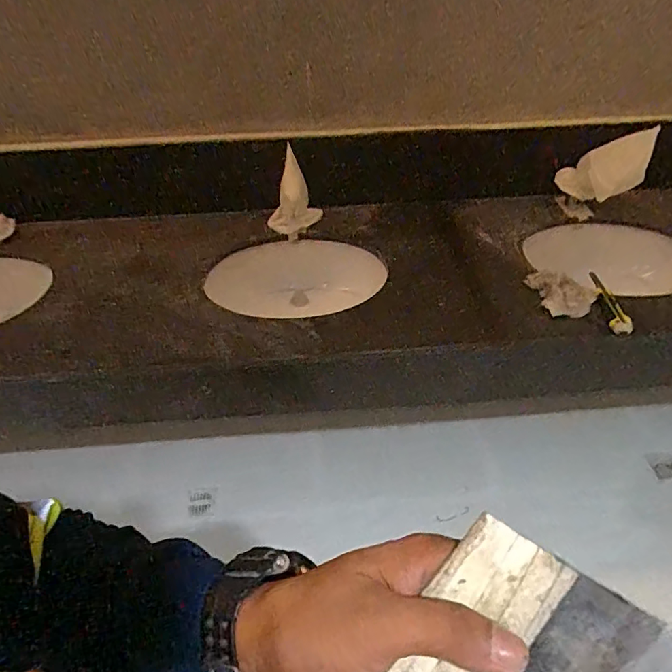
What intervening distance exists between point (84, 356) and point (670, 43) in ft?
5.050

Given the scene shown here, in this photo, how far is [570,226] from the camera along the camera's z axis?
1377mm

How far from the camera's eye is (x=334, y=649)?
196mm

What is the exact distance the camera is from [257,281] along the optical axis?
53.54 inches

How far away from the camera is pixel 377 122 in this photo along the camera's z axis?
113.5 cm

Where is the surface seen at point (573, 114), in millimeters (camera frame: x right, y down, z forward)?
(609, -567, 1241)

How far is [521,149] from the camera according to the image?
1284 millimetres

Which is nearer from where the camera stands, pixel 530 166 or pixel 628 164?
pixel 628 164

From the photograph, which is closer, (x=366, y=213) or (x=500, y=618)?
(x=500, y=618)

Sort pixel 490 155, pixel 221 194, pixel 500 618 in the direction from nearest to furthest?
pixel 500 618
pixel 221 194
pixel 490 155

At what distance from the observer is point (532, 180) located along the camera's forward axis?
1.349m

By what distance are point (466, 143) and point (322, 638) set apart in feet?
4.135

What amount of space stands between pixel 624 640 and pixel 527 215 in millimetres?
1345

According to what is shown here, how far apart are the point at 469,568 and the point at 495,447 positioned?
185.5 centimetres

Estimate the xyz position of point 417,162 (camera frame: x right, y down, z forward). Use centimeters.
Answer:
(20.9, -44.6, 124.4)

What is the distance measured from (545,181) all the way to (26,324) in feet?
4.410

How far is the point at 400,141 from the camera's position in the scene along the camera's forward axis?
1178 millimetres

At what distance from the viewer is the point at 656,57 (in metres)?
1.197

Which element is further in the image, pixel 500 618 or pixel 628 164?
pixel 628 164

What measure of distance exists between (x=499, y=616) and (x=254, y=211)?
48.23 inches

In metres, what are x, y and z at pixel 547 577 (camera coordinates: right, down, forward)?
(0.090, 0.103, 0.207)

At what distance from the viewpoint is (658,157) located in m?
1.385

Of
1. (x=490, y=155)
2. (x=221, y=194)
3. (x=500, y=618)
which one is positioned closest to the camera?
(x=500, y=618)
